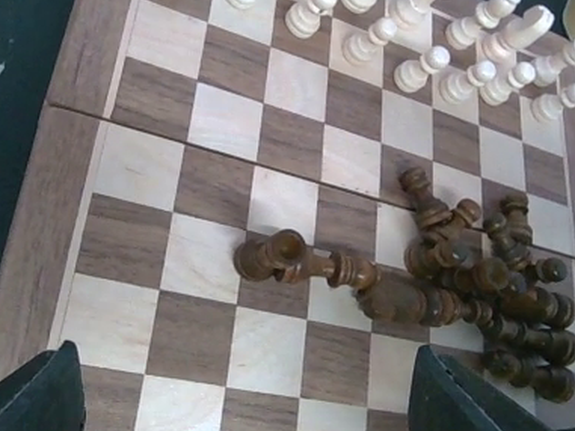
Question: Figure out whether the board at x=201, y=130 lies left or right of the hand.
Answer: left

